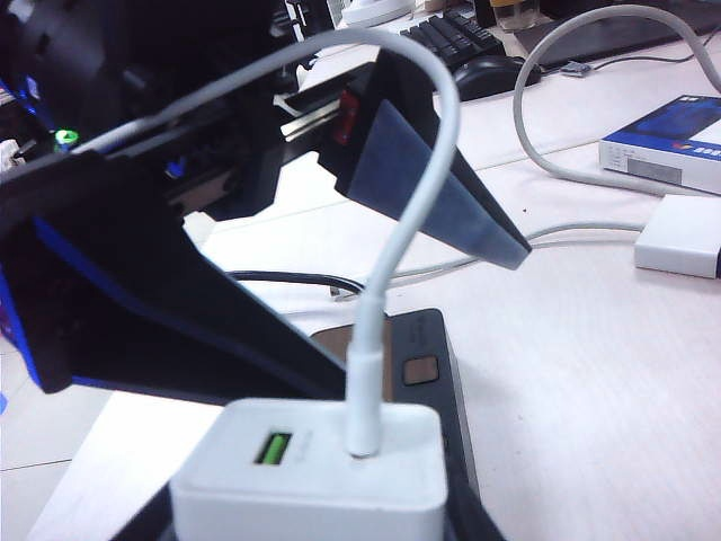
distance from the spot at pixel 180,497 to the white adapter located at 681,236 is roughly 11.0 inches
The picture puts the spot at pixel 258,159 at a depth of 5.8 inches.
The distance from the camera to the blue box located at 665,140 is 13.7 inches.
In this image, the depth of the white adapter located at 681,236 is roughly 10.7 inches.
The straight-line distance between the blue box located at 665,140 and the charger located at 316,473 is 14.1 inches.
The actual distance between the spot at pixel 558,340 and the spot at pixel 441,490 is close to 7.7 inches.
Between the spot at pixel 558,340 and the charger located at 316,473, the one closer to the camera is the charger located at 316,473.
